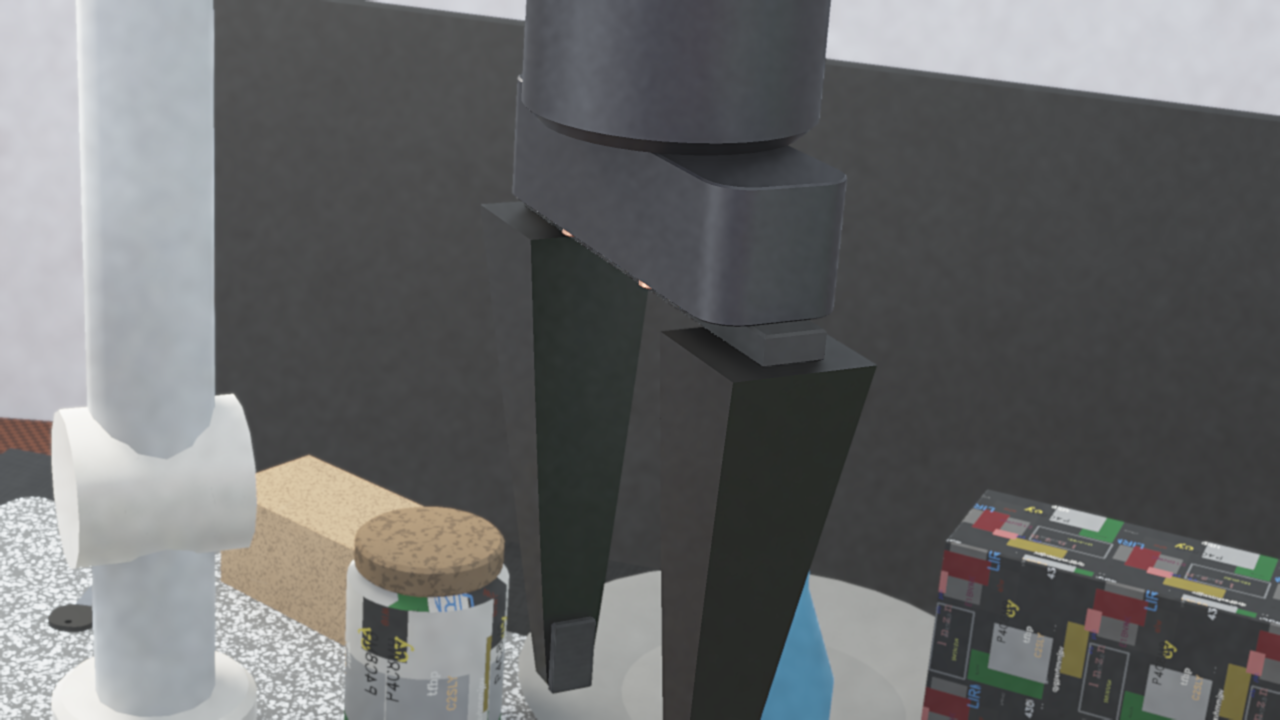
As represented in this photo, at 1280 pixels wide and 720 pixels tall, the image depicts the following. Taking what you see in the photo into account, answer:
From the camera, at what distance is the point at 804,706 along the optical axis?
0.765 metres

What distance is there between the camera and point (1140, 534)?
2.636 feet

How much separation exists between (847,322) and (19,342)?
8.456 feet

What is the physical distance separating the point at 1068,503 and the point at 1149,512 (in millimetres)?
54

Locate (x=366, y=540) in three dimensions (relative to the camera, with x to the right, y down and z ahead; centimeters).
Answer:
(-12.8, 8.5, 93.3)

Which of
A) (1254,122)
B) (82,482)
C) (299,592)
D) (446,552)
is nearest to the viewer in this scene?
(82,482)

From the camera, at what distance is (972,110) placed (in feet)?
4.268

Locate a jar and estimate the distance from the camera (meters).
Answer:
(426, 618), 0.914 meters

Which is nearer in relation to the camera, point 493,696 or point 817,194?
point 817,194

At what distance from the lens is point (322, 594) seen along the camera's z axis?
1065 millimetres

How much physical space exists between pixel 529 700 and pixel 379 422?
1.754 ft

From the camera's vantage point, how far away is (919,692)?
1.048 m

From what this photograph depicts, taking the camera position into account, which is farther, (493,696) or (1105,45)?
(1105,45)

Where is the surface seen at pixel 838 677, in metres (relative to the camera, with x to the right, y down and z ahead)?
(0.106, 0.169, 1.063)

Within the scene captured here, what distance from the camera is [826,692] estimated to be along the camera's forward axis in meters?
0.775

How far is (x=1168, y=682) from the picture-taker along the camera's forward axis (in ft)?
2.500

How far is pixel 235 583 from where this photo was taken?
1113 millimetres

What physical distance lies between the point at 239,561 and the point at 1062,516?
49.3 cm
